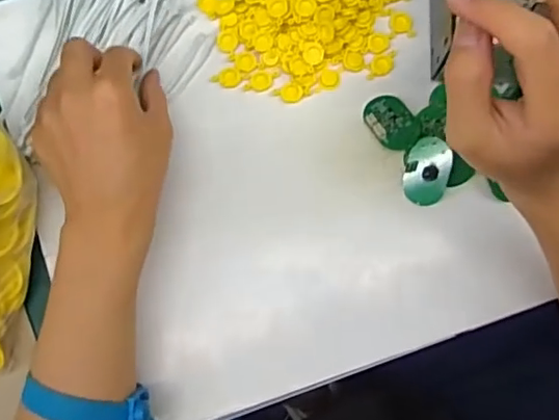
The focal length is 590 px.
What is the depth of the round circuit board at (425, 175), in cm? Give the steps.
Edge pixels: (427, 136), (427, 205)
Real span ~ 5.3 cm
Span in the image = 205 - 136 = 69 px
Depth = focal length * real span / span in the image = 590 * 5.3 / 69 = 45.3 cm
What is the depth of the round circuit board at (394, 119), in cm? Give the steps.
Edge pixels: (371, 99), (410, 145)
Real span ~ 4.7 cm
Span in the image = sqrt((410 - 371)**2 + (145 - 99)**2) = 60 px
Depth = focal length * real span / span in the image = 590 * 4.7 / 60 = 46.2 cm
